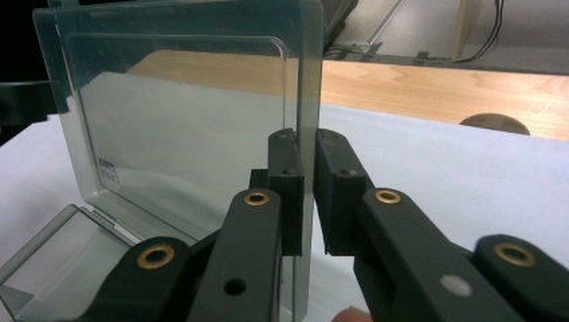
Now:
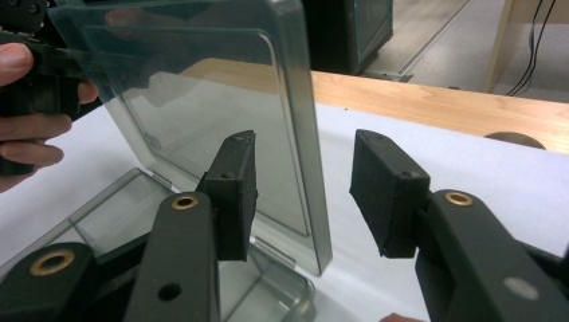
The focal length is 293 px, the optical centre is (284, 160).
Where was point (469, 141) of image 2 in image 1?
[447, 131]
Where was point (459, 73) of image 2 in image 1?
[428, 36]
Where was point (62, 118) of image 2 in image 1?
out of view
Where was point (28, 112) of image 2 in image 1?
out of view
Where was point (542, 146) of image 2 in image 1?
[524, 128]
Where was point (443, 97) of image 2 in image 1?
[416, 77]
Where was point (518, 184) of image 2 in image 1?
[505, 180]
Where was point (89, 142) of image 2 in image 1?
[27, 166]
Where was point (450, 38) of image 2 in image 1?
[416, 0]
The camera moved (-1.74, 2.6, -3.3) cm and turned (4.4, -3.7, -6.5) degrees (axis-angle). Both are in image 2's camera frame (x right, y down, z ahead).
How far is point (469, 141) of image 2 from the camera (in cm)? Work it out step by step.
Same point in image 1: (447, 131)
Lens distortion: small
Without the rotation = (447, 131) rotated by (-4.4, 3.7, 6.5) degrees = (473, 173)
Disparity in y = 173 - 141 = 32 px
Pixels from centre = 173 - 160 = 13 px
Depth = (focal length * move down - pixels from centre * move ahead) / disparity = (293 * 2.6 - 13 * (-3.3)) / 32 = (761.8 - (-42.9)) / 32 = 804.7 / 32 = 25.1 cm
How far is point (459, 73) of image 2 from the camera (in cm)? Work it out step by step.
Same point in image 1: (428, 36)
Lens distortion: small
Without the rotation = (428, 36) rotated by (-4.4, 3.7, 6.5) degrees = (460, 76)
Disparity in y = 76 - 73 = 3 px, too small to triangulate
Depth ~ 153.9 cm
